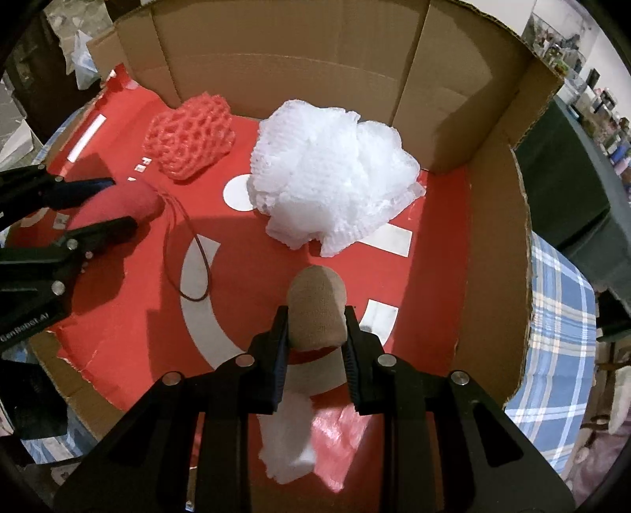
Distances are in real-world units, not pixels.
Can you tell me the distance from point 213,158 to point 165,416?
171mm

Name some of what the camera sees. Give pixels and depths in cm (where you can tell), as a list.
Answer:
- cardboard box (473, 118): 11.9 cm
- white mesh puff (331, 174)
- tan sponge (318, 312): 10.0 cm

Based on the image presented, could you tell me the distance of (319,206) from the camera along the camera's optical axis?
0.368ft

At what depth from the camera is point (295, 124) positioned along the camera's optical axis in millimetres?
107

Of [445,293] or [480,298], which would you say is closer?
[480,298]

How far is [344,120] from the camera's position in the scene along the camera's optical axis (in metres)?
0.105

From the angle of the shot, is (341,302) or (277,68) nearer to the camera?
(341,302)

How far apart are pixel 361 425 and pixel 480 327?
0.085 metres

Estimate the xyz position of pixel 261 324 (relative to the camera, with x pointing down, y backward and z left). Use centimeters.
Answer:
(4.2, -13.3, 3.0)

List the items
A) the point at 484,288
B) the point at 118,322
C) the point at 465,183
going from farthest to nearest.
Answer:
the point at 465,183, the point at 118,322, the point at 484,288

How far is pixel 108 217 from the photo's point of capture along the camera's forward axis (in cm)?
10.9

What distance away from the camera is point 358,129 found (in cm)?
10.4

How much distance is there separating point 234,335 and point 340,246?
7.9cm

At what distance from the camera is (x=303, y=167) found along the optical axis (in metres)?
0.109

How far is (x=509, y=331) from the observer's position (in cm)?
6.9

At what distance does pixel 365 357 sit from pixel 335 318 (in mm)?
23

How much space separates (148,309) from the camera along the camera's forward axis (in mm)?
131

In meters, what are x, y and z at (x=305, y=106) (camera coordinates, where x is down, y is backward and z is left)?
(-0.073, -0.108, 0.004)
